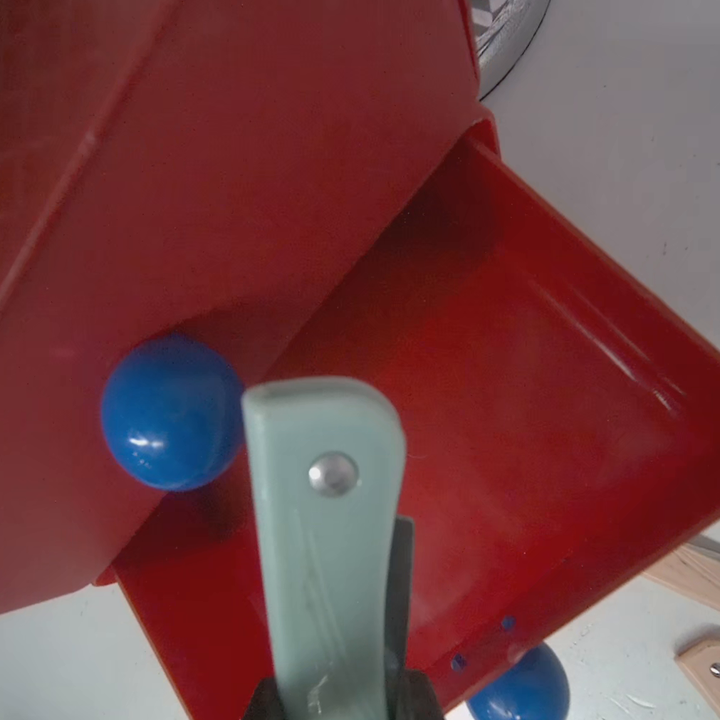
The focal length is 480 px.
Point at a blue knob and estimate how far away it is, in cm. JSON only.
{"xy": [170, 399], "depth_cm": 9.5}
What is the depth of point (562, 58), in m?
0.255
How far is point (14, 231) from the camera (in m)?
0.081
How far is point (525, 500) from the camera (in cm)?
19.3
